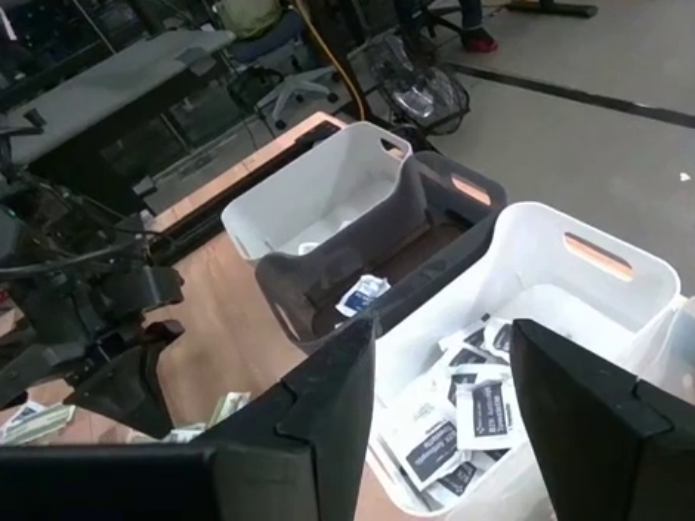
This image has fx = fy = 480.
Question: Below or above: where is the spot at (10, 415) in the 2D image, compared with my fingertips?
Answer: In the 2D image, the spot at (10, 415) is below the fingertips.

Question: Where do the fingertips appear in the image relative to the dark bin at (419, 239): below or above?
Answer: The fingertips appear below the dark bin at (419, 239) in the image.

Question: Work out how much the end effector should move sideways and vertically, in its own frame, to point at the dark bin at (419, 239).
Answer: Move 0.2 inches to the right and 4.0 inches down.

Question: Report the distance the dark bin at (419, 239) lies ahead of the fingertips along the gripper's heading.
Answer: The dark bin at (419, 239) is 14.4 inches ahead.

